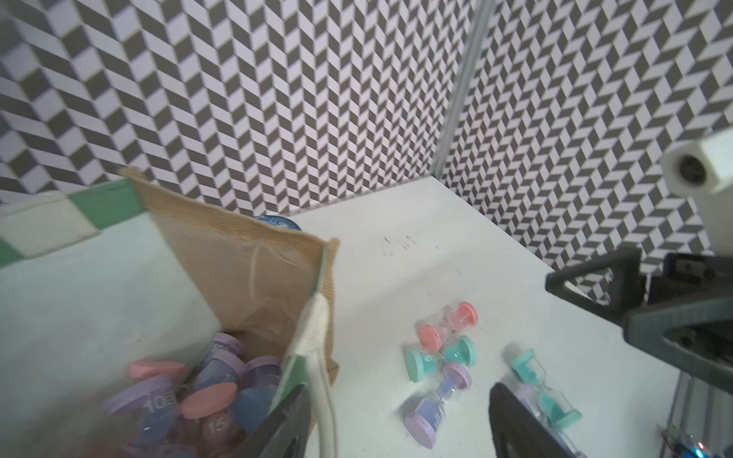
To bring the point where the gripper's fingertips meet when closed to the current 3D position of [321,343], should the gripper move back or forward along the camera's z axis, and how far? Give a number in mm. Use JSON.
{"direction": "forward", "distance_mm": 62}

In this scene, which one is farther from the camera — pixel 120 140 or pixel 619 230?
pixel 619 230

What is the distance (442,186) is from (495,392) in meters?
0.74

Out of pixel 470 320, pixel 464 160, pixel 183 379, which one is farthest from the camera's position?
pixel 464 160

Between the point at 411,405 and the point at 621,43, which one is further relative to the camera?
the point at 621,43

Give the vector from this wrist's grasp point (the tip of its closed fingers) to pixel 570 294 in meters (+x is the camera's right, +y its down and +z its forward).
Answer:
(0.164, -0.007, 0.129)

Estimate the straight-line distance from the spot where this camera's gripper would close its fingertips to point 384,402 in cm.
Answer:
29.8

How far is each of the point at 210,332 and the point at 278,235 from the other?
0.21 meters

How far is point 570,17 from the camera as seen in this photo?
507mm

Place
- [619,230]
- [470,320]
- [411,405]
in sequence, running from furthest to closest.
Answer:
[619,230], [470,320], [411,405]

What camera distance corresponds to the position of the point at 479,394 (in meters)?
0.38

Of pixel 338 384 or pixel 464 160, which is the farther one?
pixel 464 160

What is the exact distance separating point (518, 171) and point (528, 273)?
256mm

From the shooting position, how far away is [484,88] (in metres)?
0.68

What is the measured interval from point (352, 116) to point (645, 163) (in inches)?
23.00

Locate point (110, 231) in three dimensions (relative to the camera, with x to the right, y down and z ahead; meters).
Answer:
(-0.224, -0.008, 0.211)

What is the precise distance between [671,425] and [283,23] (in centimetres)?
84.6

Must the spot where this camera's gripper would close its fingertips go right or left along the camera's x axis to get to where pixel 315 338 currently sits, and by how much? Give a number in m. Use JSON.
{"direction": "left", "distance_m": 0.040}

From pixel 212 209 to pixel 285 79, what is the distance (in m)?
0.35

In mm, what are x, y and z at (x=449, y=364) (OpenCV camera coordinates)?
(98, 173, 383)

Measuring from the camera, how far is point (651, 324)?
0.13 meters

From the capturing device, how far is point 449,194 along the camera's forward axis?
0.76 m

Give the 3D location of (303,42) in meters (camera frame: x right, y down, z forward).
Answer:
(-0.136, -0.316, 0.437)

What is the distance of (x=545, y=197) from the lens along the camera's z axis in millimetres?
640

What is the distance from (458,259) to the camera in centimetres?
57.1

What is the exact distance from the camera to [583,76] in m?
0.52

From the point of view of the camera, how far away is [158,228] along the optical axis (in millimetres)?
235
